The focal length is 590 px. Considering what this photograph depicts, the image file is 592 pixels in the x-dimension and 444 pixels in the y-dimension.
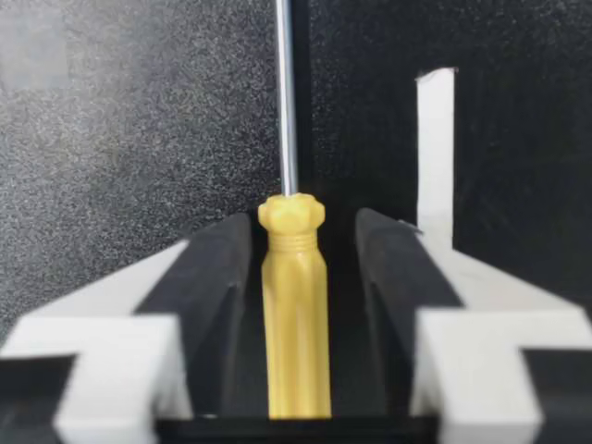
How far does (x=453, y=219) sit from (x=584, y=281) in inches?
1.55

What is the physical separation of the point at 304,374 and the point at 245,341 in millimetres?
35

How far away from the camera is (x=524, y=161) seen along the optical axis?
0.151 m

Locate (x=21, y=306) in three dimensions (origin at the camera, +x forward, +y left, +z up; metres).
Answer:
(0.167, 0.077, -0.022)

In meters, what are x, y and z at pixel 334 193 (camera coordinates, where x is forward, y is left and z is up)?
(0.156, -0.011, 0.010)

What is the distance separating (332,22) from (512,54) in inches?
1.78

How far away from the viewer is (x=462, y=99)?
149mm

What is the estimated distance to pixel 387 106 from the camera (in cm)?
15.0

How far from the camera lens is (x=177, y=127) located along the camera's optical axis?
15.3 centimetres

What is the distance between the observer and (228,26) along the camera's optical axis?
14.7 cm

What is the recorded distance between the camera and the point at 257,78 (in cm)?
15.0

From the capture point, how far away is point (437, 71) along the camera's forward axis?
0.484 feet

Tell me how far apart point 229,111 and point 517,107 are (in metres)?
0.073

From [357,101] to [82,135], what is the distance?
72 mm

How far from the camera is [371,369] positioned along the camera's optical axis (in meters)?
0.167

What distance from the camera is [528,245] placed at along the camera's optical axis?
6.16 inches

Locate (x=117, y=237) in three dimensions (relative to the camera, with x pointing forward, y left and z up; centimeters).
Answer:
(16.1, 4.8, -0.2)

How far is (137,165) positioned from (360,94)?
0.061 meters
